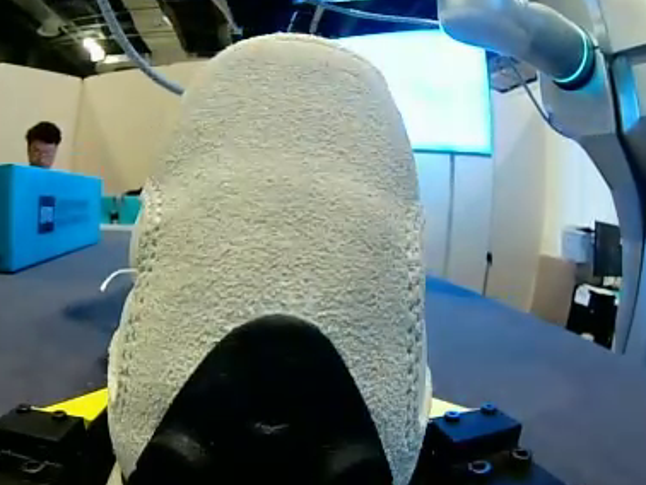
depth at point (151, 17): 3584 millimetres
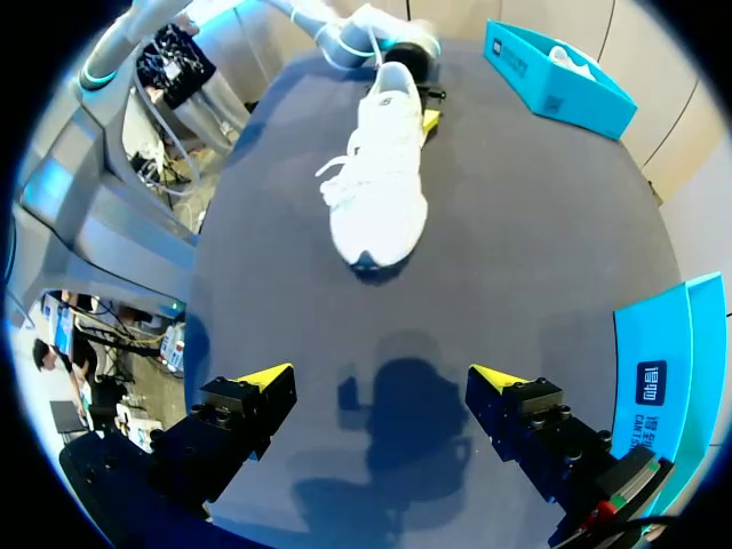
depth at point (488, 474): 190 millimetres
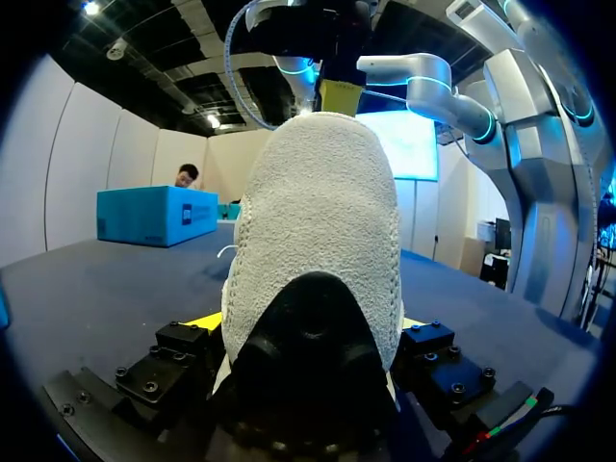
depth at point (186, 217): 477 millimetres
